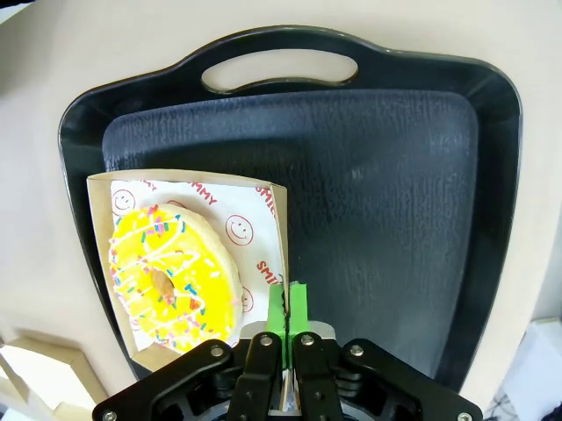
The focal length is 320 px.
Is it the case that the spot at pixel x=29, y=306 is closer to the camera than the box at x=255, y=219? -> no
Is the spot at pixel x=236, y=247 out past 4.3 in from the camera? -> yes
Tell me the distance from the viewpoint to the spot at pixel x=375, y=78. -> Approximately 0.161 m.
